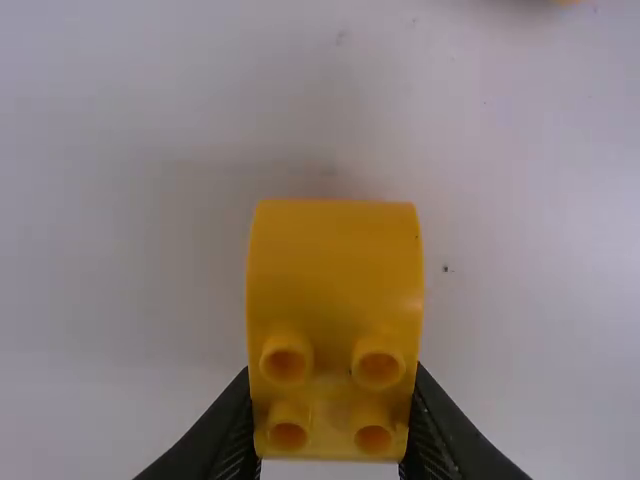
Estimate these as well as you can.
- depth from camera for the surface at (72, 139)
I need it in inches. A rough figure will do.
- 4 in
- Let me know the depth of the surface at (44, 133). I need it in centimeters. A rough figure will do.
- 9 cm
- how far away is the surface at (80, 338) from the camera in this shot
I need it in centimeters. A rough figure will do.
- 11 cm
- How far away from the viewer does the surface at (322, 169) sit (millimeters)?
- 92 mm
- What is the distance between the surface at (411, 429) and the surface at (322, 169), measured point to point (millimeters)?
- 59 mm
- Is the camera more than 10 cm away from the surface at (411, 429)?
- No
